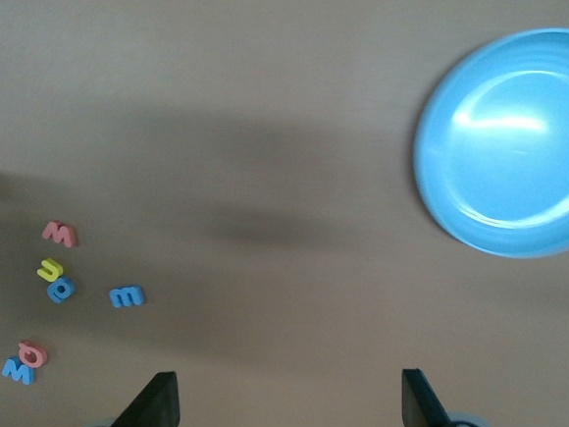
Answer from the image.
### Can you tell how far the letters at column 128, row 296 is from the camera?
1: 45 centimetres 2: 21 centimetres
1

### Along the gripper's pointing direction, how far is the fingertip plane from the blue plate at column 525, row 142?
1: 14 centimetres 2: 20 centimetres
2

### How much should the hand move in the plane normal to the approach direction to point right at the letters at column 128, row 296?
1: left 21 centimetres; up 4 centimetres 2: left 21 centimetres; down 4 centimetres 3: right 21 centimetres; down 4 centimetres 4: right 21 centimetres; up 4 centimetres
2

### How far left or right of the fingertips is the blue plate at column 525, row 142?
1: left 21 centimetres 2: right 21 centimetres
2

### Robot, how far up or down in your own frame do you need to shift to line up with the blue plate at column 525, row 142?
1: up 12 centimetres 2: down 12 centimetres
1

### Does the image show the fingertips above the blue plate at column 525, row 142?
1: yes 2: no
2

